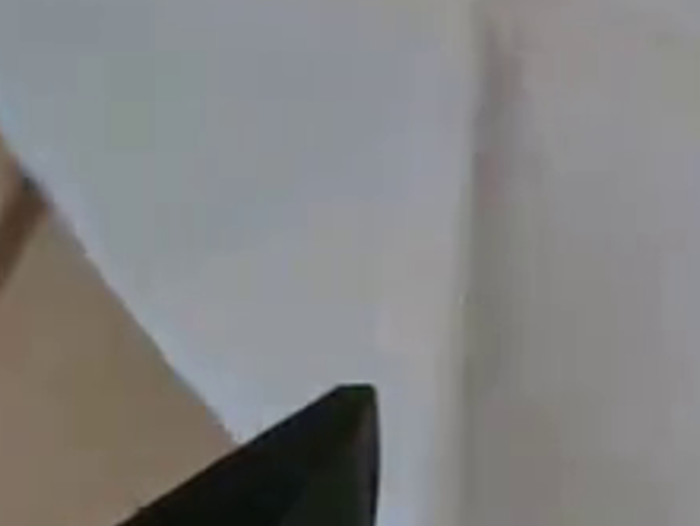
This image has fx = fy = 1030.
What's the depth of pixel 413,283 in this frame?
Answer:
Close to 16.3 centimetres.
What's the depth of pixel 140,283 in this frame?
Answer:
Close to 16.5 centimetres.
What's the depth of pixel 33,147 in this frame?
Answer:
Close to 16.3 centimetres.
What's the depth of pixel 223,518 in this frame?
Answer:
Close to 7.6 centimetres.
